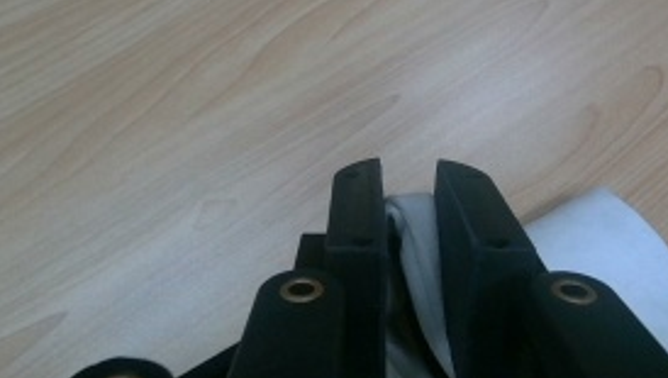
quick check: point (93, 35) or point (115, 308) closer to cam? Point (115, 308)
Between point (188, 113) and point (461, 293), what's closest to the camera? Point (461, 293)
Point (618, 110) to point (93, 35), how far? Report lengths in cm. 26.9 centimeters
